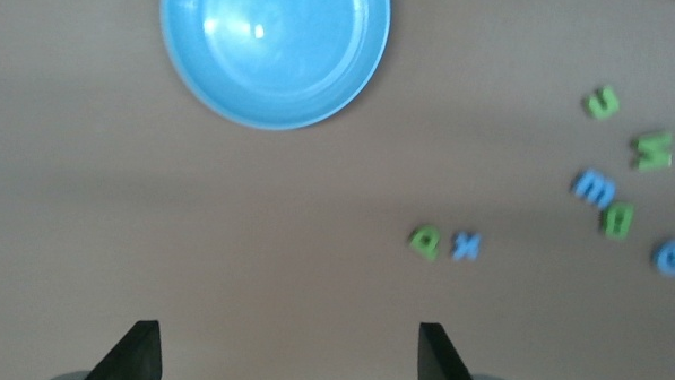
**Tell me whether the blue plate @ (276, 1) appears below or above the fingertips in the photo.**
In the photo, the blue plate @ (276, 1) is above the fingertips.

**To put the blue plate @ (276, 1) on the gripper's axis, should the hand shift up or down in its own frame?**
To aim directly at the blue plate @ (276, 1), the end effector must shift, in its own frame, up.

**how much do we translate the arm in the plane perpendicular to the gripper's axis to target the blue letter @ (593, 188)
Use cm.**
The move is 28.4 cm to the right and 3.2 cm up.

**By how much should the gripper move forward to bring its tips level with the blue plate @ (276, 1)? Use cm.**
25.1 cm in the pointing direction.

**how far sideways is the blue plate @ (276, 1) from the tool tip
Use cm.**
Around 2.7 cm to the left.

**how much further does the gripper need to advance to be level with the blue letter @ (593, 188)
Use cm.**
Close to 27.1 cm.

